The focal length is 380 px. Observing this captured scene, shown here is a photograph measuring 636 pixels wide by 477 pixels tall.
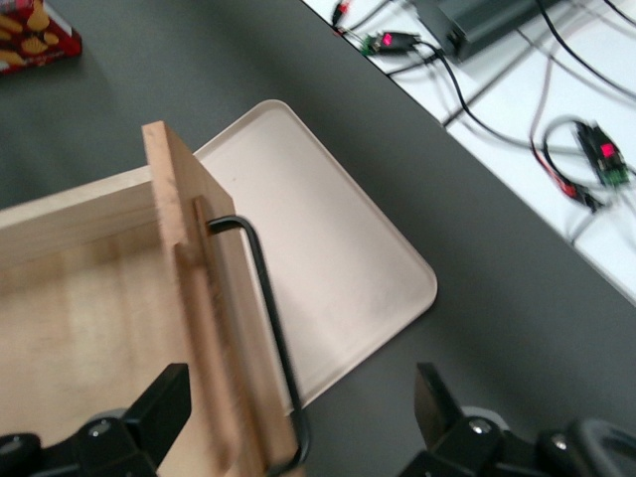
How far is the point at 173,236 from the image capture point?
20.0cm

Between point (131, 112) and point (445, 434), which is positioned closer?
point (445, 434)

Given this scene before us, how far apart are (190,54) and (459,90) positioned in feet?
1.420

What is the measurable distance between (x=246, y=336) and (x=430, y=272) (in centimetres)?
31.5

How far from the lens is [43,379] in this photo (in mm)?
294

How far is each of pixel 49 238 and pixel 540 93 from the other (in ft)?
2.023

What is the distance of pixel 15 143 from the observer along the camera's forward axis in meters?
0.623

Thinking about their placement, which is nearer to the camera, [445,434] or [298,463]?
[445,434]

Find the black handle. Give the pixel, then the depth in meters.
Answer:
(275, 327), 0.240 meters

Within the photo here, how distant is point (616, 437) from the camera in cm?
9.1

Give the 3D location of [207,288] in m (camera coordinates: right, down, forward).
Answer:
(-0.062, 0.027, 0.207)

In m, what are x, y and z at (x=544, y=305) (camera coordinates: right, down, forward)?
(0.279, 0.084, 0.478)

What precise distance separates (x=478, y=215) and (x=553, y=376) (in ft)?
0.711

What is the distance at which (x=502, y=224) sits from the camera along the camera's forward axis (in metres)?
0.507

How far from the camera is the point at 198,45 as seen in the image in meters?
0.629

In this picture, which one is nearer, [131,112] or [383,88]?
[383,88]

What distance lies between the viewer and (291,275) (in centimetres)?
52.2

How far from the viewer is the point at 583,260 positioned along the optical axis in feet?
1.597
